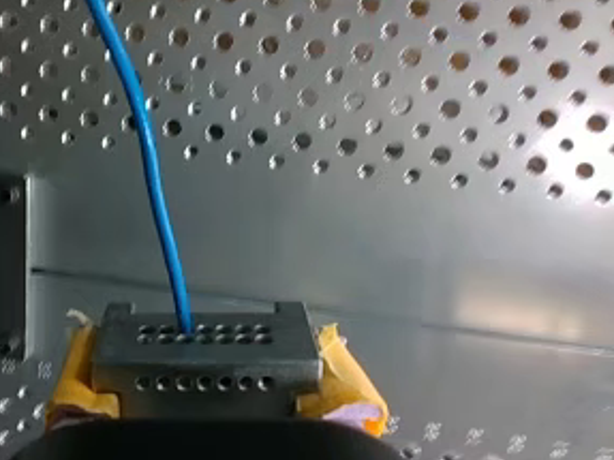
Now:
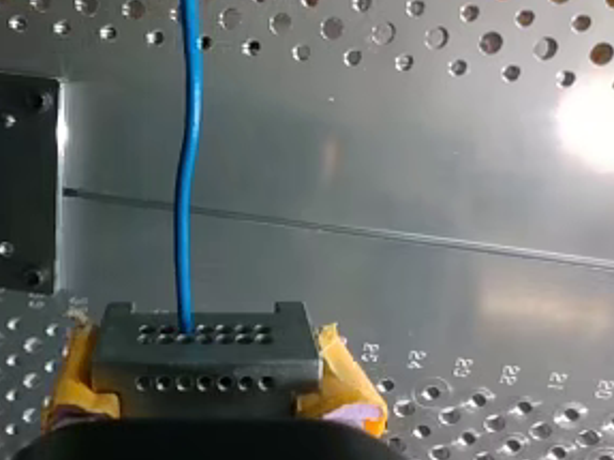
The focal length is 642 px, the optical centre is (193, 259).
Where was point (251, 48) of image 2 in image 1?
[191, 152]
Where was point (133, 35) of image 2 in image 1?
[90, 139]
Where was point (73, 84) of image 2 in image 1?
[39, 180]
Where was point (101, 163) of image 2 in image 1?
[64, 246]
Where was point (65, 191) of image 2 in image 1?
[33, 269]
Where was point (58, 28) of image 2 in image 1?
[24, 133]
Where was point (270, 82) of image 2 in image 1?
[208, 179]
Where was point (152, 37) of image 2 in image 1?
[106, 141]
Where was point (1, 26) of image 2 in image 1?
out of view
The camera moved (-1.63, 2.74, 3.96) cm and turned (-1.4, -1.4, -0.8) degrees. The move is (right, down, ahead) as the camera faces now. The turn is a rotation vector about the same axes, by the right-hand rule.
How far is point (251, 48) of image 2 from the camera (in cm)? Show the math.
Match in image 1: (191, 152)
Lens distortion: small
With the camera's turn undone = (191, 152) rotated by (1.4, 1.4, 0.8) degrees = (208, 136)
Parallax in y = 136 - 48 = 88 px
Pixels from centre = 136 - 259 = -123 px
Depth = (focal length * move down - pixels from centre * move ahead) / parallax = (642 * 2.74 - (-123) * 3.96) / 88 = (1759.08 - (-487.08)) / 88 = 2246.16 / 88 = 25.5 cm
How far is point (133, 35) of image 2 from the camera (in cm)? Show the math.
Match in image 1: (90, 139)
Lens distortion: small
With the camera's turn undone = (90, 139) rotated by (1.4, 1.4, 0.8) degrees = (107, 122)
Parallax in y = 122 - 35 = 87 px
Pixels from centre = 122 - 259 = -137 px
Depth = (focal length * move down - pixels from centre * move ahead) / parallax = (642 * 2.74 - (-137) * 3.96) / 87 = (1759.08 - (-542.52)) / 87 = 2301.6 / 87 = 26.5 cm
